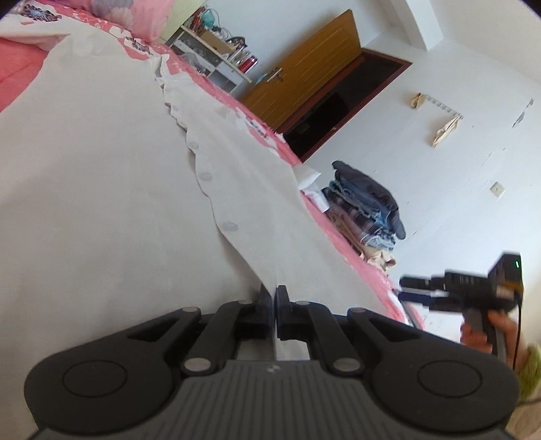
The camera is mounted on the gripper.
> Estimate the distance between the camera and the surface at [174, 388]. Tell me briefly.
4.7 cm or so.
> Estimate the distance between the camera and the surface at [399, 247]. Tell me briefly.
148.2 cm or so.
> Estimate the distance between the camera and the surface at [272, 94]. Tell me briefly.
231.0 cm or so.
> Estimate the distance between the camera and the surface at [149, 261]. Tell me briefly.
11.2 cm or so.
